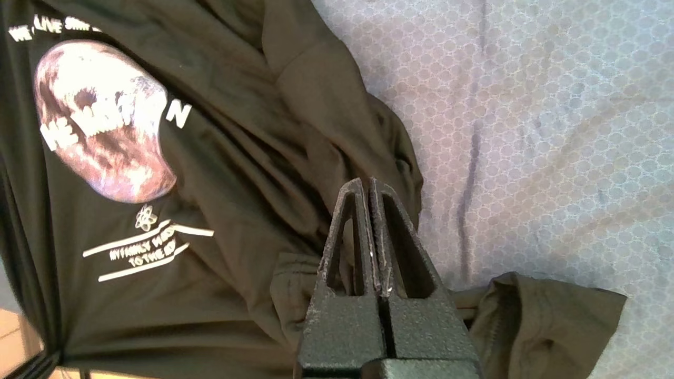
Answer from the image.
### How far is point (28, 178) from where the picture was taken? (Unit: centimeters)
26 cm

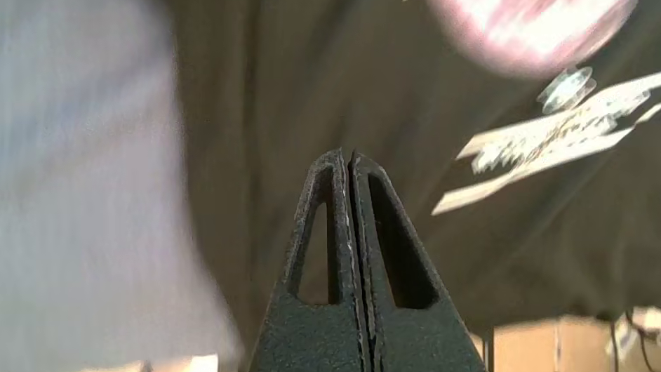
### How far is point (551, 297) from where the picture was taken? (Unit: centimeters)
28 cm

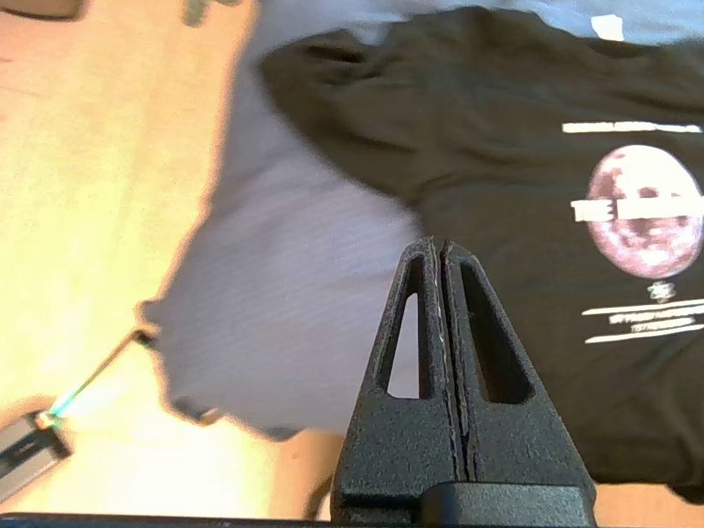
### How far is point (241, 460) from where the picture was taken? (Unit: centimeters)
99 cm

